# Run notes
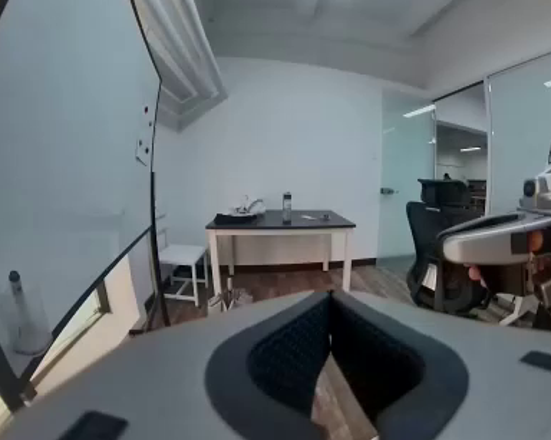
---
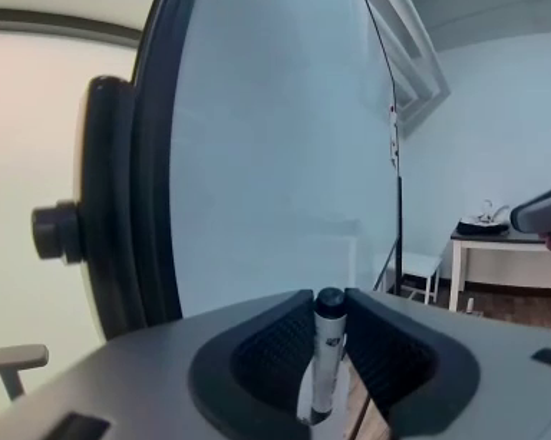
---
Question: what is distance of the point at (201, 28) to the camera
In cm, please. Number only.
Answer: 9

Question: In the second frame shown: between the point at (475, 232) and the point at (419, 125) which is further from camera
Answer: point at (419, 125)

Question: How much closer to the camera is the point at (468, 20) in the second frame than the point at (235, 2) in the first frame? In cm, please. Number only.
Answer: 86

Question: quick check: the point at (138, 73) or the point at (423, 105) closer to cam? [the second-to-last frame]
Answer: point at (138, 73)

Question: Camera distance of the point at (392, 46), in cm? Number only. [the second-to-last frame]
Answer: 210

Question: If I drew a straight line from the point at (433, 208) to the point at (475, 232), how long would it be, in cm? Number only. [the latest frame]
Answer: 70

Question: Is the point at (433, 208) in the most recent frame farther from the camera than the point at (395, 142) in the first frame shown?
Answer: No

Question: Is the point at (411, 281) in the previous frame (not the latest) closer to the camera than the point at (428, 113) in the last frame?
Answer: Yes

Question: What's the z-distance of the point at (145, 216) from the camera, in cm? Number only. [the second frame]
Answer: 9

